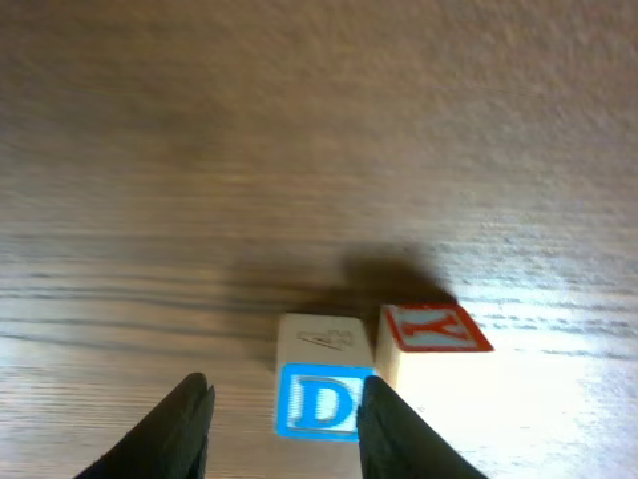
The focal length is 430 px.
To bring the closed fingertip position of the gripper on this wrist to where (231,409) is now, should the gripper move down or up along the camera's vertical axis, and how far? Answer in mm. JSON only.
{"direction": "down", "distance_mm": 35}

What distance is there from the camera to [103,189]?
139 mm

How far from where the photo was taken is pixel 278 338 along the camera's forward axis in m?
0.163

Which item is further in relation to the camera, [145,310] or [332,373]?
[145,310]

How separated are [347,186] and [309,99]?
0.102 ft

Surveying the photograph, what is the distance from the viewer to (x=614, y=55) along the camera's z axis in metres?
0.138

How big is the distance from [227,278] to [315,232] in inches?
1.41

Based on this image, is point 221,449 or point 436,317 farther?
point 221,449

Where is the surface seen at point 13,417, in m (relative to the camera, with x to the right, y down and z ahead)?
(-0.127, 0.074, 0.168)

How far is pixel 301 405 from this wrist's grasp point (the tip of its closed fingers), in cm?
4.5

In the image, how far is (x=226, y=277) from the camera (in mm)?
154

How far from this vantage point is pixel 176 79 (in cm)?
13.0

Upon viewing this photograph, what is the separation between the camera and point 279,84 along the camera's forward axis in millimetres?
133

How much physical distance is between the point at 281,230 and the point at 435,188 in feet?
0.177

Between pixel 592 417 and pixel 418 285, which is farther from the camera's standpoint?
pixel 592 417

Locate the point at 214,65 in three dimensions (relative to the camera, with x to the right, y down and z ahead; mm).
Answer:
(-32, -53, 130)

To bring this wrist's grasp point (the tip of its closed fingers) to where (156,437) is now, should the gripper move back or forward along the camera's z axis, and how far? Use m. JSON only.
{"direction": "back", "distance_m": 0.031}

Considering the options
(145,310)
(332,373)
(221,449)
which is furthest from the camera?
(221,449)

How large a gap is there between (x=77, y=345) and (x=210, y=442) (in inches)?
2.69

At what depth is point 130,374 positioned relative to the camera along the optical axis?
0.165 metres

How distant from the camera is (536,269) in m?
0.162

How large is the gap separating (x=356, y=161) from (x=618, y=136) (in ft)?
0.279

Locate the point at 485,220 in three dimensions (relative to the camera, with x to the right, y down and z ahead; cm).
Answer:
(5.7, -0.7, 15.4)

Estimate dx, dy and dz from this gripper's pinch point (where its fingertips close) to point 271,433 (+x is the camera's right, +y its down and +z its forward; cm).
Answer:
(-1.2, 4.6, 8.5)

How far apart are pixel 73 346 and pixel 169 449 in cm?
11.9

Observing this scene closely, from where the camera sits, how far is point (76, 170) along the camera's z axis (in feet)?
0.448

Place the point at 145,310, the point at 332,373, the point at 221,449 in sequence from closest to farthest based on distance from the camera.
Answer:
the point at 332,373
the point at 145,310
the point at 221,449
